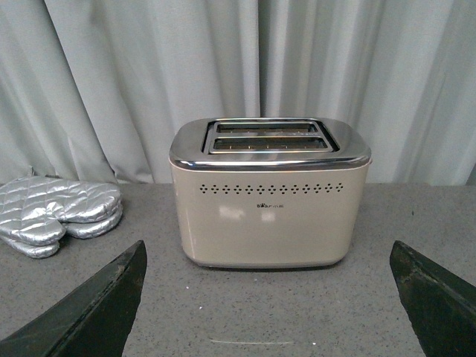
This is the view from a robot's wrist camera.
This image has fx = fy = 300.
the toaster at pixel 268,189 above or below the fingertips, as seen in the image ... above
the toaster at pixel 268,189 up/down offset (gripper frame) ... down: 11.1 cm
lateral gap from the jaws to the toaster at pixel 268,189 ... right: 2.7 cm
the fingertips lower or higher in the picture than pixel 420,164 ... lower
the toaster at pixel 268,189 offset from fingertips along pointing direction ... 22.0 cm
